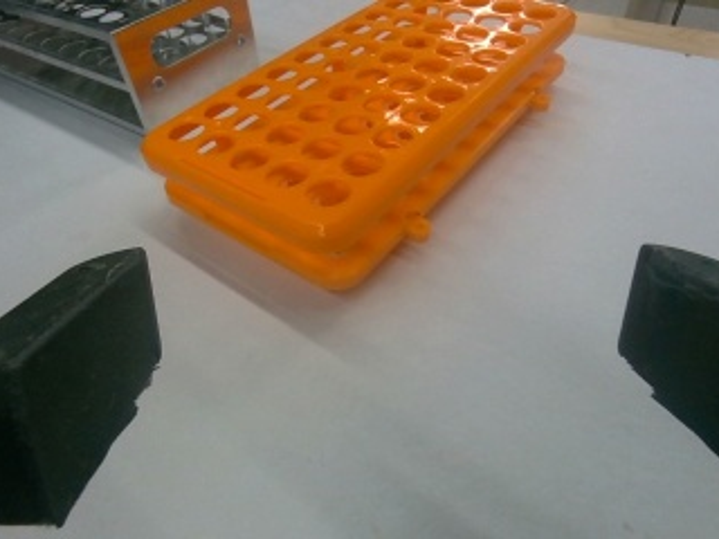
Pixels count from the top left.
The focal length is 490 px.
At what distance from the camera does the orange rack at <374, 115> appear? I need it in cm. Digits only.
22.9
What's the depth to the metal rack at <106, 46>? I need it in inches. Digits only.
11.3
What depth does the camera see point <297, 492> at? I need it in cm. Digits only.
16.2
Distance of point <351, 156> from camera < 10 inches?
yes
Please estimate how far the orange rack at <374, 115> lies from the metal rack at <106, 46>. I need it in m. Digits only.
0.178
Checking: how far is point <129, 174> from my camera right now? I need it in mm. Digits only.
297
